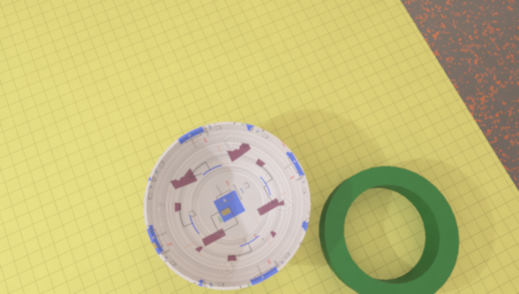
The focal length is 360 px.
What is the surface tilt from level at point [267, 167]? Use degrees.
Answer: 49
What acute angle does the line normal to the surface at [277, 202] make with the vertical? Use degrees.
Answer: 47
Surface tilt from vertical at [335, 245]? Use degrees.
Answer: 90
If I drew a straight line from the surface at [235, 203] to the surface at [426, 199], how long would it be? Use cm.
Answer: 16
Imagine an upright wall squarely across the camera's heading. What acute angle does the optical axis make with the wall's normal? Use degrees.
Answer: 77
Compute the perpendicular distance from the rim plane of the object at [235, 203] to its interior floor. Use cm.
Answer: 4
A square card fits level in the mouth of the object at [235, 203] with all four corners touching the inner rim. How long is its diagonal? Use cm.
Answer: 12
